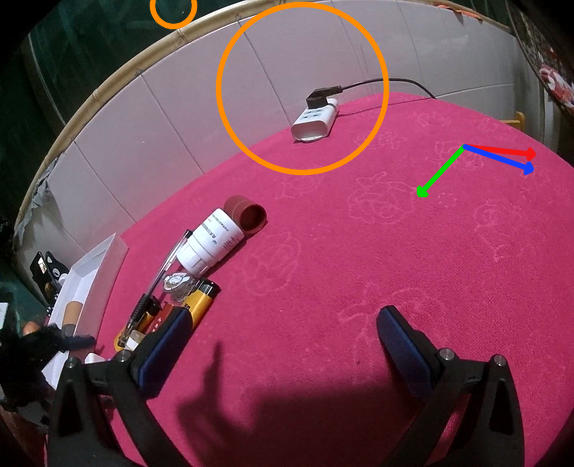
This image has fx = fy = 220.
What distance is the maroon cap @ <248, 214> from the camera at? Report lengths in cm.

19.6 cm

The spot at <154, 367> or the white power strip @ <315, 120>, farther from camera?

the white power strip @ <315, 120>

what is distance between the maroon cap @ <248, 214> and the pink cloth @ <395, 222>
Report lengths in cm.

12.4 cm

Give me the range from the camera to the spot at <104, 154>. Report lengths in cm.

30.1 cm

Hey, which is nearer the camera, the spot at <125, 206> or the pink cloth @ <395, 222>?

the pink cloth @ <395, 222>

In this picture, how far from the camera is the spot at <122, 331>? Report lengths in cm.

16.6 cm

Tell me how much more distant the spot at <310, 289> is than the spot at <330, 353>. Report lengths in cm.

3.4 cm

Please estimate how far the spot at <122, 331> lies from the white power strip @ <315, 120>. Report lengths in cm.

35.2 cm

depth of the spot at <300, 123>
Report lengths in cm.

28.4 cm

